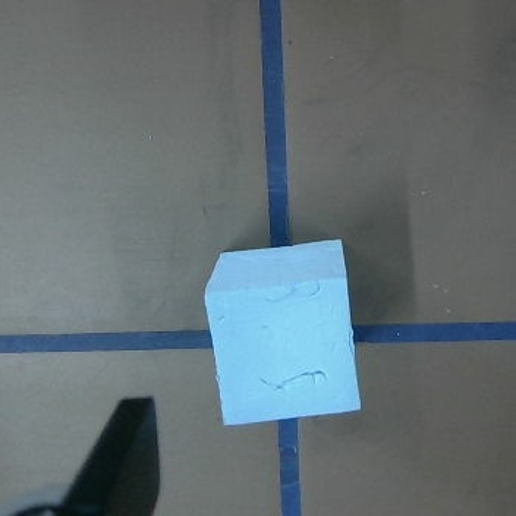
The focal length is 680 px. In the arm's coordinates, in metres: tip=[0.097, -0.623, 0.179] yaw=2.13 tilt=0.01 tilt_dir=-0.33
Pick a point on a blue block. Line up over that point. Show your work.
Blue block: at (279, 299)
Spot straight below the gripper: (341, 259)
Gap right in the picture ≈ -0.027 m
Gap up in the picture ≈ -0.013 m
Picture right, in the arm's axes = (cos(yaw), sin(yaw)) = (cos(2.13), sin(2.13)) = (-0.531, 0.848)
Picture up, in the arm's axes = (-sin(yaw), cos(yaw)) = (-0.848, -0.531)
Move = gap right · picture right + gap up · picture up = -0.027 · (-0.531, 0.848) + (-0.013) · (-0.848, -0.531) = (0.025, -0.016) m
New position = tip + move = (0.097, -0.623) + (0.025, -0.016) = (0.122, -0.639) m
Distance to move = √(0.025² + (-0.016)²) = 0.030 m
Lined up to begin with (within 0.02 m)? 0.030 ≥ 0.02, so no
